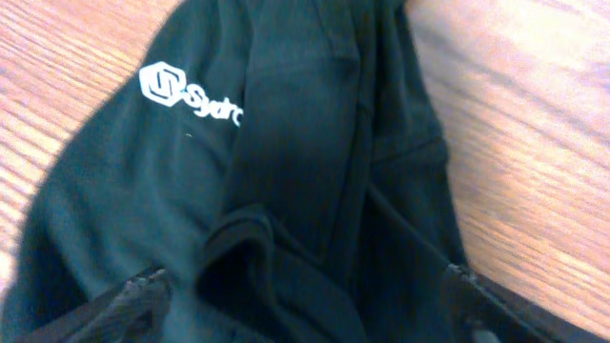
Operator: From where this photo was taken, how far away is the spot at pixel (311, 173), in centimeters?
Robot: Around 14.7 cm
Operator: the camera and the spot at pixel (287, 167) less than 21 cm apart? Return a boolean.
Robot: True
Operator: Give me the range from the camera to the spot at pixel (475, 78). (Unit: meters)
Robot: Around 0.186 m
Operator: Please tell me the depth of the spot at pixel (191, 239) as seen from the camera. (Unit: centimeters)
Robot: Around 14.5 cm
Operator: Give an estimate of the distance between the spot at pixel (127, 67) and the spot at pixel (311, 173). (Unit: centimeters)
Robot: Around 13.3 cm
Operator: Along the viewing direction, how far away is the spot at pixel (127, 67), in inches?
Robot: Around 7.3 in
